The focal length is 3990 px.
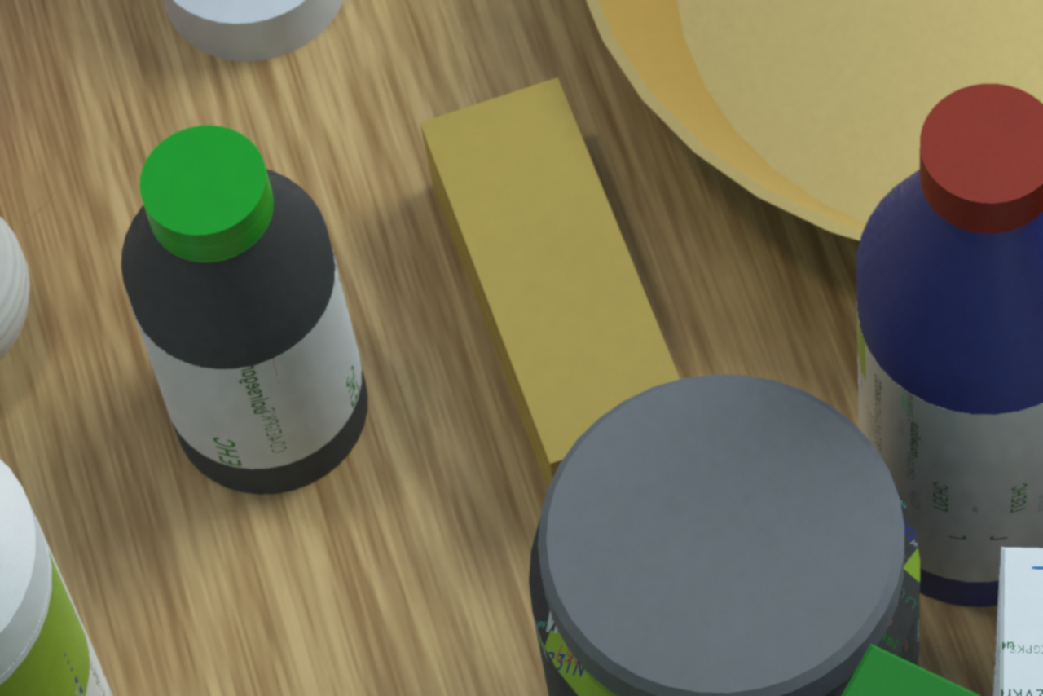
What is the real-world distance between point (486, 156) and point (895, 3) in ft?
0.414

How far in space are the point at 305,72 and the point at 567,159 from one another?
0.310ft

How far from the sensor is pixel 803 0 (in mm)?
1077

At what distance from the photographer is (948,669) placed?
0.985m

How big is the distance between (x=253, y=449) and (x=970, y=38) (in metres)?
0.226

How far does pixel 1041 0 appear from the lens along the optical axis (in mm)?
1071

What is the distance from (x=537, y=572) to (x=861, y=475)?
7.6 cm

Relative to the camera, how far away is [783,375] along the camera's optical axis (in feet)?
3.373

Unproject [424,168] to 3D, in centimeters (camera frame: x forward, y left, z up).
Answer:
(106.7, 2.6, 4.8)

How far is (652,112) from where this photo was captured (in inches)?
42.09

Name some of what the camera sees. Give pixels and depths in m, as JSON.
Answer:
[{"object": "block", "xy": [545, 263], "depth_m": 1.013}, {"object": "bottle", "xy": [960, 338], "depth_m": 0.880}]

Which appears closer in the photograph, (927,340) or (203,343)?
(927,340)

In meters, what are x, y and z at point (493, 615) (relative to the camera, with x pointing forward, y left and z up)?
(1.003, 0.007, -0.067)

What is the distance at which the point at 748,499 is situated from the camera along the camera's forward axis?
0.875m

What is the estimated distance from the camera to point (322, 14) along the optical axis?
1.084 meters

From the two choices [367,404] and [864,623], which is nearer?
[864,623]

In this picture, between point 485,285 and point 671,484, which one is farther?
point 485,285

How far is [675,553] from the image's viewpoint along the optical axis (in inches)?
34.25
